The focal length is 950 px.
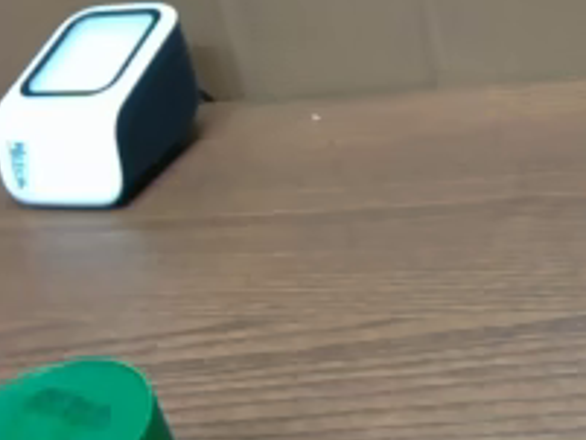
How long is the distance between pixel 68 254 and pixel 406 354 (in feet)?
0.77

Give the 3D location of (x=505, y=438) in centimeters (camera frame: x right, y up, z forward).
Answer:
(8.0, -8.2, 35.4)

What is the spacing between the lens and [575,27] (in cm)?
59.6

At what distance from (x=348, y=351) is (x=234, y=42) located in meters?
0.33

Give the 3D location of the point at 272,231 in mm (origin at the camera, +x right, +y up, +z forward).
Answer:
(-9, -6, 533)

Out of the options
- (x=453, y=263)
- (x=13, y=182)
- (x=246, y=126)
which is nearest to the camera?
(x=453, y=263)

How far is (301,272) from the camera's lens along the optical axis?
0.49 meters

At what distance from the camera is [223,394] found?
0.42 meters

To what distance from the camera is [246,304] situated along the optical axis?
476 mm

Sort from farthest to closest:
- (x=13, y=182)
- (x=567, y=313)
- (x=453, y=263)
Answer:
(x=13, y=182), (x=453, y=263), (x=567, y=313)

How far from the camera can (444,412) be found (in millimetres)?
375

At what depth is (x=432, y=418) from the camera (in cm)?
37.5

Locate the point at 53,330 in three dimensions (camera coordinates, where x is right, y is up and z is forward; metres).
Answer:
(-0.113, -0.053, 0.499)

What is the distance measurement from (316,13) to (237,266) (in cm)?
22.7

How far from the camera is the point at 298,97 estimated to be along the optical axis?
0.70 m

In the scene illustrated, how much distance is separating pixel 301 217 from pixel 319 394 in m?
0.15

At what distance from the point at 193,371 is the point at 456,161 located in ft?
0.66

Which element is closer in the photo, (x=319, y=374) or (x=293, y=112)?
(x=319, y=374)

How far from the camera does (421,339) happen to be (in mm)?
419

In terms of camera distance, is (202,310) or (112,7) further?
(112,7)

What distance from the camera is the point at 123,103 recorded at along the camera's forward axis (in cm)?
57.9

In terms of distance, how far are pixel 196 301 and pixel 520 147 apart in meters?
0.21
